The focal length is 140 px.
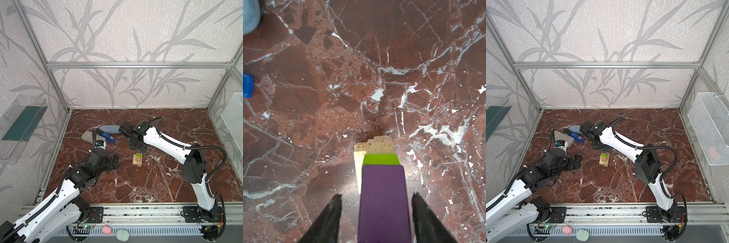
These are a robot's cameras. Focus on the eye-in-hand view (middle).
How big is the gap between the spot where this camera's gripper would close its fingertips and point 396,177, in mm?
23

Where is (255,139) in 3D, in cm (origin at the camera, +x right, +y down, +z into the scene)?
(-17.1, 2.7, 23.0)

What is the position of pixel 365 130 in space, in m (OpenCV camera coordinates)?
(0.002, 0.013, 0.215)

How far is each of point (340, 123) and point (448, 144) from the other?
0.568 feet

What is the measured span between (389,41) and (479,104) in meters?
0.16

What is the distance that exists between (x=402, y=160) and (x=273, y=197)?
8.77 inches

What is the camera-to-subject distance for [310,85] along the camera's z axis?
21.3 cm

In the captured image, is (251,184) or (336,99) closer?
(336,99)

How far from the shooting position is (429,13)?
0.612ft

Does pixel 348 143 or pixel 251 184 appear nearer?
pixel 348 143

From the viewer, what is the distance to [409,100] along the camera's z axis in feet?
0.67

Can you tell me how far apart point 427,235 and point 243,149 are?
0.918 ft

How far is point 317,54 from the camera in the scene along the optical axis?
206 millimetres

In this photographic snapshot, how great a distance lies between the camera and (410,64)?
0.646ft

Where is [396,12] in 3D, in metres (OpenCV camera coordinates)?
(0.045, -0.144, 0.190)

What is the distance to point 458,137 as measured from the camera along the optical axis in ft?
0.67

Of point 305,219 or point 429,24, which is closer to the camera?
point 429,24

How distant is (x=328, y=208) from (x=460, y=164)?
21.9 centimetres

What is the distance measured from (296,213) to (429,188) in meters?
0.23

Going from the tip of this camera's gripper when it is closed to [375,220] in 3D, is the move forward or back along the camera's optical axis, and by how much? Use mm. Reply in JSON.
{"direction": "back", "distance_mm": 18}

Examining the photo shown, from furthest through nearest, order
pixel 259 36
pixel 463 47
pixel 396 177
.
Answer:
pixel 259 36 → pixel 463 47 → pixel 396 177

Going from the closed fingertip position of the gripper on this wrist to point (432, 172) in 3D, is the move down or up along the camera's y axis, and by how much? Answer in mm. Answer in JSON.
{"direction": "down", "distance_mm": 27}

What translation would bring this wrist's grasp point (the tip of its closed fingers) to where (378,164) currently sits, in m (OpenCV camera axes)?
(0.004, -0.023, 0.001)

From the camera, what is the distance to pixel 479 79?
0.628 feet

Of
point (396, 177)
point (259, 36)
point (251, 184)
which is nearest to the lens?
point (396, 177)

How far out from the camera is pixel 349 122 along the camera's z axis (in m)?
0.21

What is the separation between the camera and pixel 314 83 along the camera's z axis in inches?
8.34
